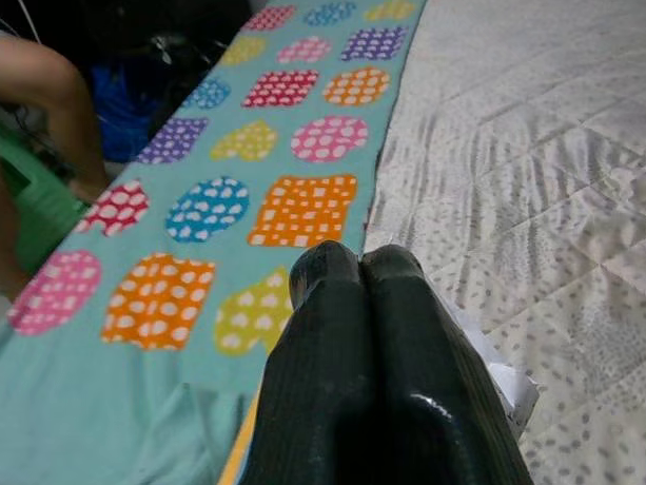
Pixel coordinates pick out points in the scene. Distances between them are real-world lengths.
Query: The point at (66,370) and the point at (223,193): distance? Reply in plain English.
Result: The distance is about 31.9 centimeters.
Query: Give me the range from the camera to the point at (161,374). Reply in plain English.
Result: It's about 47.6 centimeters away.
Query: dist the point at (115,395) to the point at (161,374)? Reply in plain English.
Result: They're about 5.4 centimeters apart.
Query: The point at (608,130) vs the point at (115,395), which is nearer the lens? Reply in plain English.
Result: Should be the point at (115,395).
Query: How far is the point at (608,130) to the point at (624,22)? Reply in plain English.
Result: Roughly 34.1 centimeters in a straight line.
Query: Can you tell how far the point at (66,370) is from the camera? Reply in plain English.
Result: About 50.9 centimeters from the camera.
Query: Depth check: is the point at (624,22) in front of the point at (223,193) from the camera's point of view? Reply YES or NO.
Result: NO.
